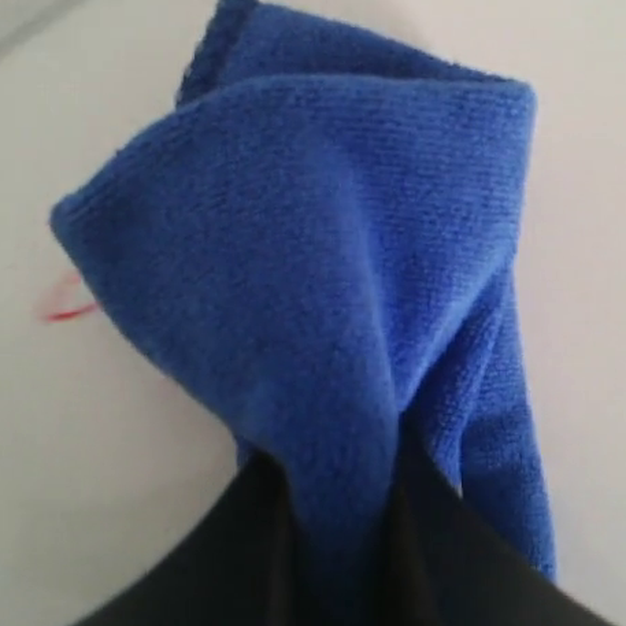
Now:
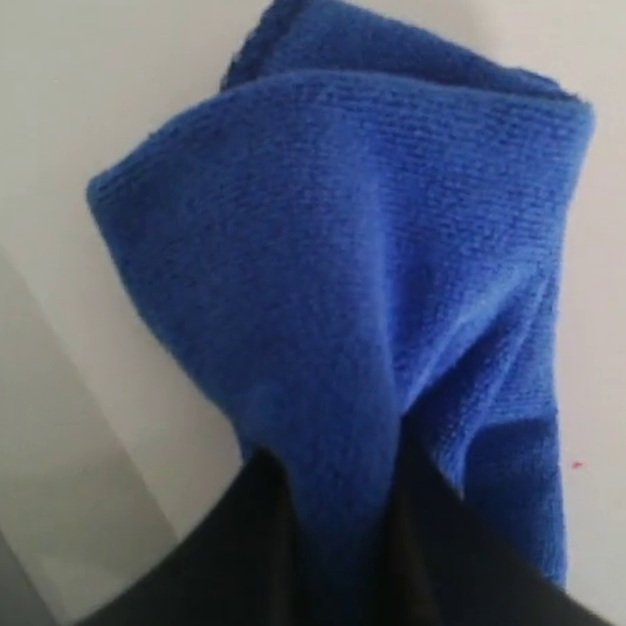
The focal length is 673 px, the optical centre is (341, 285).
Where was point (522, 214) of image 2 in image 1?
moved
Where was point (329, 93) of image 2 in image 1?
moved
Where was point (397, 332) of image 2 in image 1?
moved
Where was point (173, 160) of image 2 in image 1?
moved
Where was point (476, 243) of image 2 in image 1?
moved
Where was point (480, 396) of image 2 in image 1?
moved
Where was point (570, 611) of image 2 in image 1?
on the gripper
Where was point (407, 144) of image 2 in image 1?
moved
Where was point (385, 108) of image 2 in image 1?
moved
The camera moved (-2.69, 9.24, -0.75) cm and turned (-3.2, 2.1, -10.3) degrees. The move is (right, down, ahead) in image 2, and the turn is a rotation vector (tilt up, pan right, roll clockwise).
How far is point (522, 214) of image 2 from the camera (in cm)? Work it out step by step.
In image 1: it moved, so can't triangulate
Depth by eye: about 10.8 cm
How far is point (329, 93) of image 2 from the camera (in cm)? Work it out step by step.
In image 1: it moved, so can't triangulate
Depth by eye: about 9.9 cm
